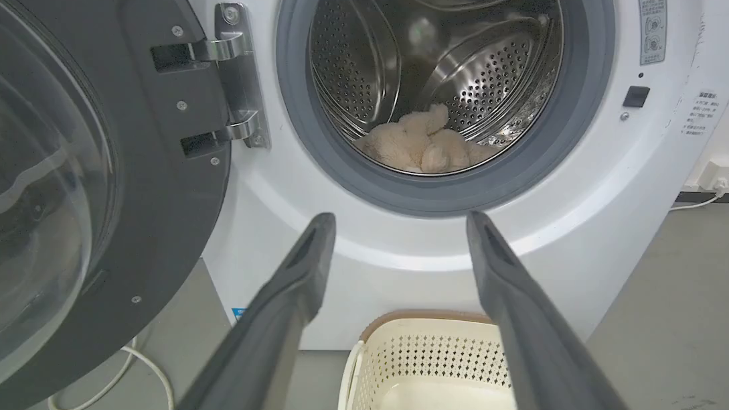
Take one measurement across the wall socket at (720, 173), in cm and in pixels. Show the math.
True span ≈ 10.9 cm
Endpoints: (712, 190), (728, 159)
Span in the image = √((728 − 712)² + (190 − 159)²) = 35 px
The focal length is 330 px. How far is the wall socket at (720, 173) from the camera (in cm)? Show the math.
Depth = focal length × true span ÷ span in the image = 330 × 10.9 ÷ 35 = 102.8 cm
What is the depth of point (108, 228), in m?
0.264
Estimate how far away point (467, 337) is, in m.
0.510
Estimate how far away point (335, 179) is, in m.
0.395
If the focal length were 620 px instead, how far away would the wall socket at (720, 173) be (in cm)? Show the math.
Depth = focal length × true span ÷ span in the image = 620 × 10.9 ÷ 35 = 193.1 cm
